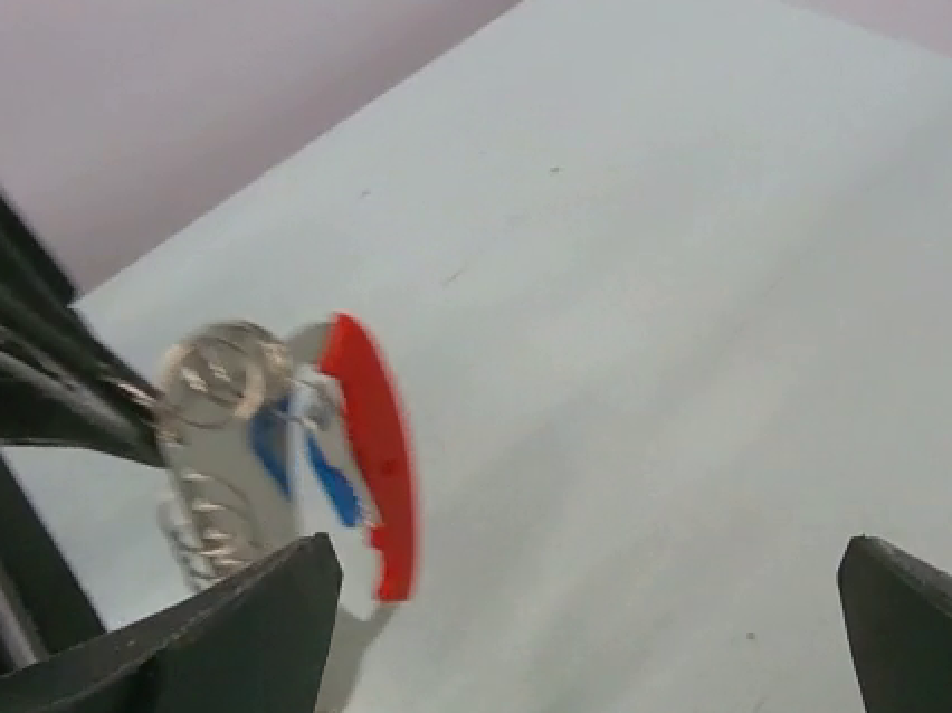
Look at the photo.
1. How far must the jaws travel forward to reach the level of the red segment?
approximately 108 mm
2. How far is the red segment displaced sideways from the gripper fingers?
72 mm left
